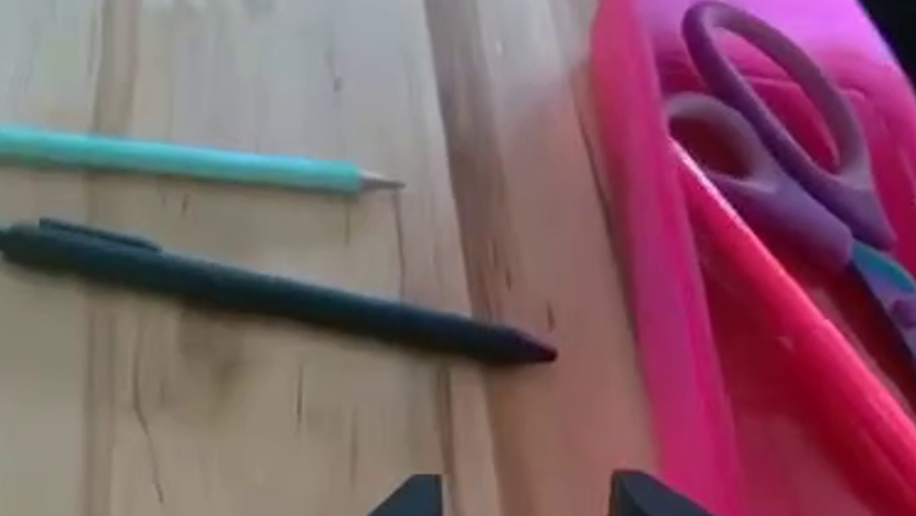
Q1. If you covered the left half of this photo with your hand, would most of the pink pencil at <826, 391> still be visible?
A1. yes

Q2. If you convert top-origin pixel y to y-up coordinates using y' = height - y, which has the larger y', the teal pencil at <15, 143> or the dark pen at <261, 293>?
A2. the teal pencil

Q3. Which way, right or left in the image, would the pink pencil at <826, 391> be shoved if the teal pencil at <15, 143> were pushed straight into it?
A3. right

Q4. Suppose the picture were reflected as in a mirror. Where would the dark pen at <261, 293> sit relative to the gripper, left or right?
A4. right

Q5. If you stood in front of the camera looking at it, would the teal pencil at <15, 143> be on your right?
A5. yes

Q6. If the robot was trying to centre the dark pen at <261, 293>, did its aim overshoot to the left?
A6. no

